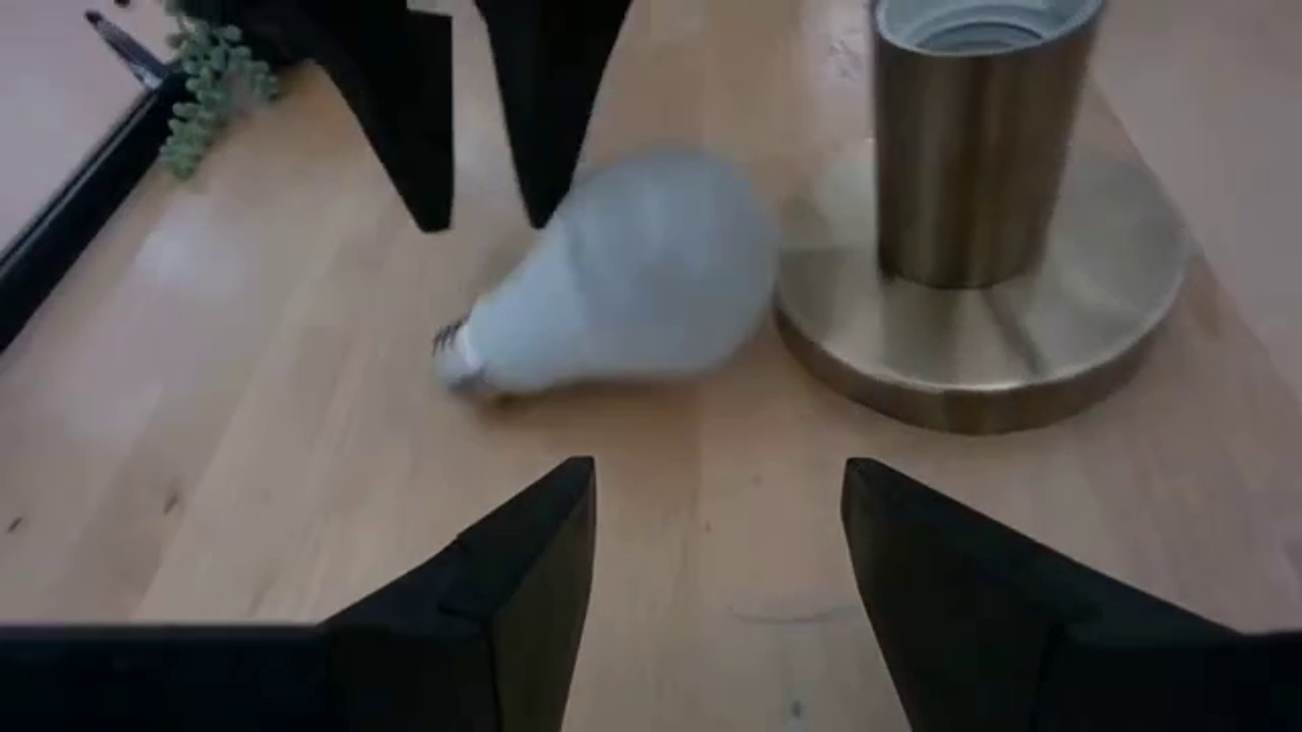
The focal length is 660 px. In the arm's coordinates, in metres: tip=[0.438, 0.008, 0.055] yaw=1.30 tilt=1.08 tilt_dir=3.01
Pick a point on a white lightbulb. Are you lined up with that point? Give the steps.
White lightbulb: pixel (609, 275)
Going straight down, the gripper lands at: (759, 600)
Error right in the image ≈ -0.024 m
Error up in the image ≈ 0.066 m
Image right, in the arm's axes = (cos(yaw), sin(yaw)) = (cos(1.30), sin(1.30)) = (0.267, 0.964)
Image up, in the arm's axes = (-sin(yaw), cos(yaw)) = (-0.964, 0.267)
Move = error right * image right + error up * image up = -0.024 * (0.267, 0.964) + 0.066 * (-0.964, 0.267) = (-0.070, -0.006) m
Target = tip + move = (0.438, 0.008) + (-0.070, -0.006) = (0.368, 0.002) m
Length of the move = sqrt((-0.070)^2 + (-0.006)^2) = 0.070 m
Lined up (within 0.02 m)? 0.070 >= 0.02, so no
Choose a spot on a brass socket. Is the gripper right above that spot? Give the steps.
Brass socket: pixel (977, 141)
Going straight down, the gripper lands at: (759, 600)
Error right in the image ≈ 0.057 m
Error up in the image ≈ 0.058 m
Image right, in the arm's axes = (cos(yaw), sin(yaw)) = (cos(1.30), sin(1.30)) = (0.267, 0.964)
Image up, in the arm's axes = (-sin(yaw), cos(yaw)) = (-0.964, 0.267)
Move = error right * image right + error up * image up = 0.057 * (0.267, 0.964) + 0.058 * (-0.964, 0.267) = (-0.041, 0.070) m
Target = tip + move = (0.438, 0.008) + (-0.041, 0.070) = (0.397, 0.078) m
Length of the move = sqrt((-0.041)^2 + 0.070^2) = 0.081 m
Lined up (within 0.02 m)? 0.081 >= 0.02, so no
